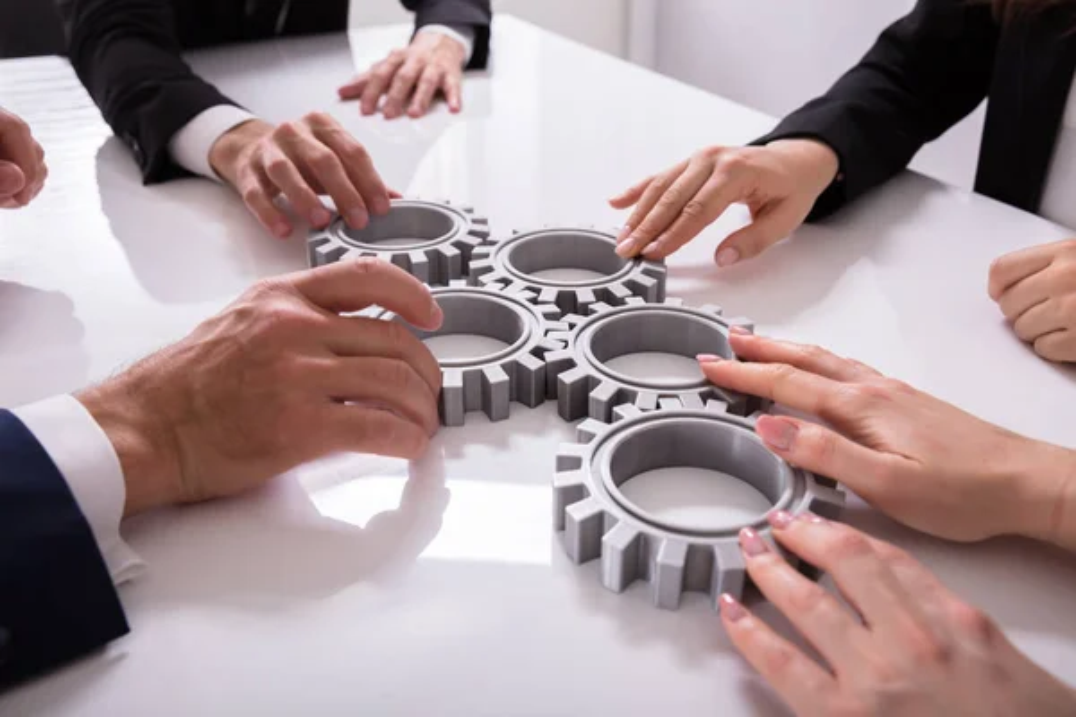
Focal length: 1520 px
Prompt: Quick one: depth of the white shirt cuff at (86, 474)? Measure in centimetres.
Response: About 58.0 cm from the camera.

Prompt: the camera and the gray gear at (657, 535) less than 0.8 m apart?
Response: yes

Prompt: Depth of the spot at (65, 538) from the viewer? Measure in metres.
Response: 0.554 m, roughly.

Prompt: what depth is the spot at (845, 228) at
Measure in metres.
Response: Roughly 0.843 m from the viewpoint.

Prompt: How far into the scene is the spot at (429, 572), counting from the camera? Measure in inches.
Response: Approximately 22.6 in.

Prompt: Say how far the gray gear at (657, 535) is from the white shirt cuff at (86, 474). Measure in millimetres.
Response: About 218 mm, straight-line.

